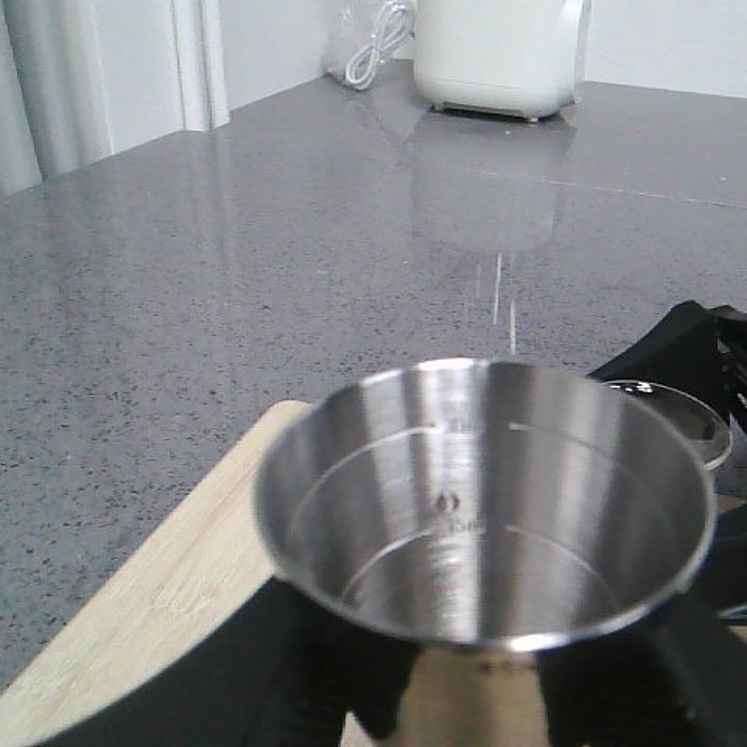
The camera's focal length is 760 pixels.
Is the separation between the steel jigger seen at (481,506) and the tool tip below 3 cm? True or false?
True
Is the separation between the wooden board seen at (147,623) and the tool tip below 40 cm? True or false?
True
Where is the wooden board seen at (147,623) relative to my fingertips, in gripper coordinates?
9.7 cm to the left; 8.9 cm down; 9.3 cm forward
